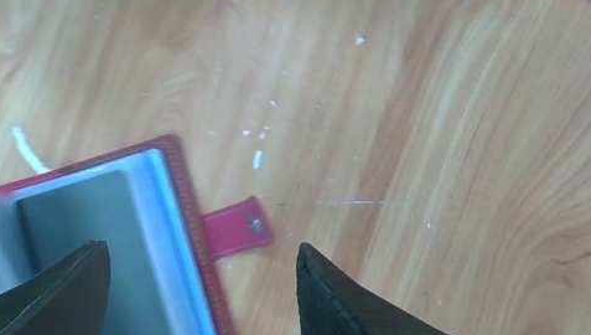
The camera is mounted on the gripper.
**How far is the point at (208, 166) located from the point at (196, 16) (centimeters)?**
My estimate is 6.9 cm.

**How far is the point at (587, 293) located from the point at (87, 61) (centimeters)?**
My estimate is 25.2 cm.

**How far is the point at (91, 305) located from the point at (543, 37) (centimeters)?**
My estimate is 22.4 cm.

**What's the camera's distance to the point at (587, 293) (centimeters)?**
Approximately 25.7 cm.

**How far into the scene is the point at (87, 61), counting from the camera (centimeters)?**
Depth: 24.1 cm.

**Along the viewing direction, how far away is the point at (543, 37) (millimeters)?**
255 mm from the camera.

